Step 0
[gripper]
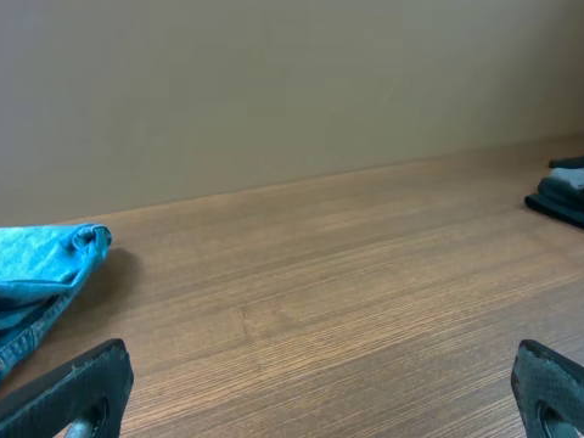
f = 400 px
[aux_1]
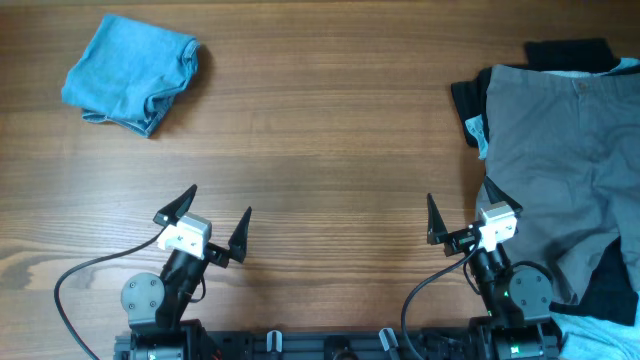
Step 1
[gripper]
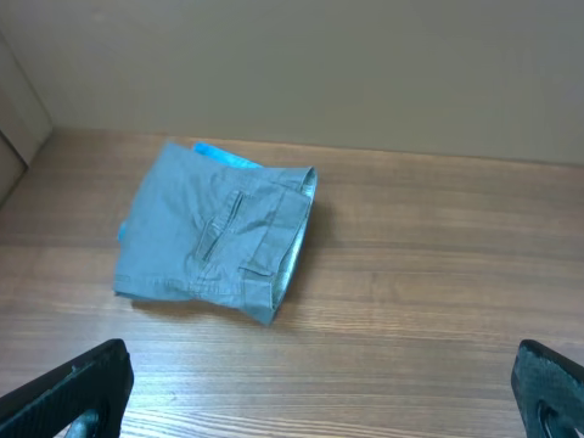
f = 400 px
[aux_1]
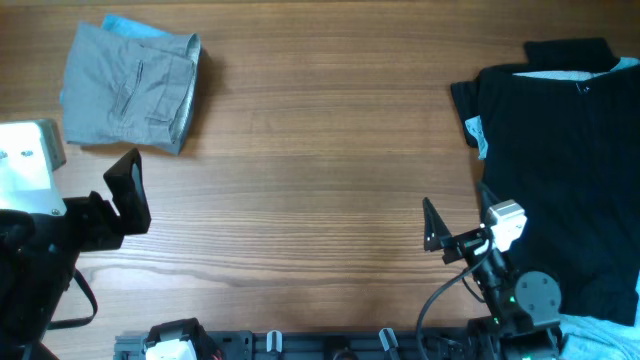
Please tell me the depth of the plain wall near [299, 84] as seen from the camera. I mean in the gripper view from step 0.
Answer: Approximately 59.6 cm
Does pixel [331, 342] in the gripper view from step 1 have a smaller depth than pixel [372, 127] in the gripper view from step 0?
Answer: Yes
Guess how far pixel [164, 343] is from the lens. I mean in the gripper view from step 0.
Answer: Approximately 35.3 cm
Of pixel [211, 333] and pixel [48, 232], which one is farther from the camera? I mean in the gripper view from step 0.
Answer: Pixel [48, 232]
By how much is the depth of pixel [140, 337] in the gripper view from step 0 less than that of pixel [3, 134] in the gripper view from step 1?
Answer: 34.3 cm
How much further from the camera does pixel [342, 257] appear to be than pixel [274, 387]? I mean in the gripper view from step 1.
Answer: Approximately 11.5 cm
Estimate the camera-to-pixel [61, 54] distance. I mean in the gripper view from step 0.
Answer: Approximately 48.9 cm
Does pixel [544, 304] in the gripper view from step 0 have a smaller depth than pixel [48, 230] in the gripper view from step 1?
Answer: Yes
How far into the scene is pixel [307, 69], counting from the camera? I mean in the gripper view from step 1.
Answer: Approximately 65.4 cm
